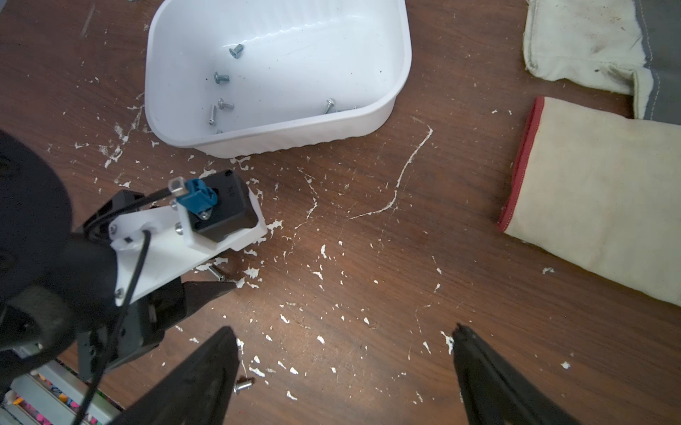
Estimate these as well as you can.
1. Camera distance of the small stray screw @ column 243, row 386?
23.0 centimetres
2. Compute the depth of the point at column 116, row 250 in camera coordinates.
14.6 centimetres
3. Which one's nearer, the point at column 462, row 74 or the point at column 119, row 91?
the point at column 462, row 74
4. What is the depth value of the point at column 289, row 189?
25.8 centimetres
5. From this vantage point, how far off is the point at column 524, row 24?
24.8 centimetres
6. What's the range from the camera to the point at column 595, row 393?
19.4 centimetres
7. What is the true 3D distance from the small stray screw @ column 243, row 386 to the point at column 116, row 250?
16.6 centimetres
